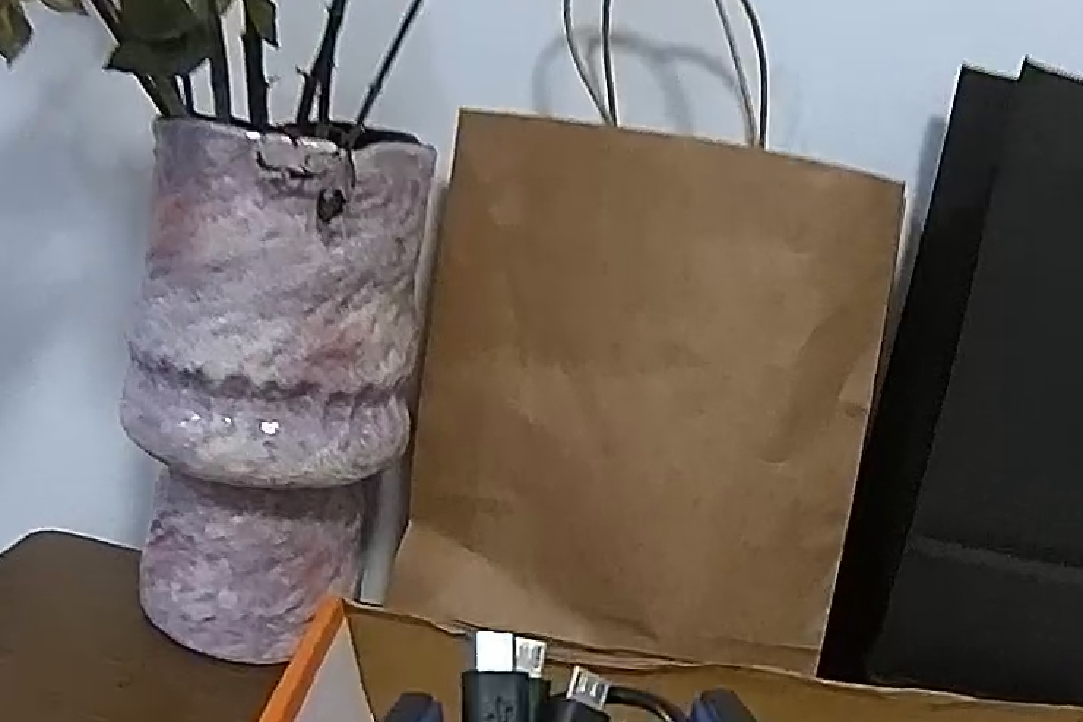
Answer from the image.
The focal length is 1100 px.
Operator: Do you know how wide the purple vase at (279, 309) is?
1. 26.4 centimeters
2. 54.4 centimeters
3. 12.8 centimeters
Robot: 3.
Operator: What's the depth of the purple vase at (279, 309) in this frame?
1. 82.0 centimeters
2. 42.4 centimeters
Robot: 2.
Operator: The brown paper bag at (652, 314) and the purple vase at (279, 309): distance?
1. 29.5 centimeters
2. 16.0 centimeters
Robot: 2.
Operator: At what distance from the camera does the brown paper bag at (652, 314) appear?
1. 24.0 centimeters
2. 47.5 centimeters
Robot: 2.
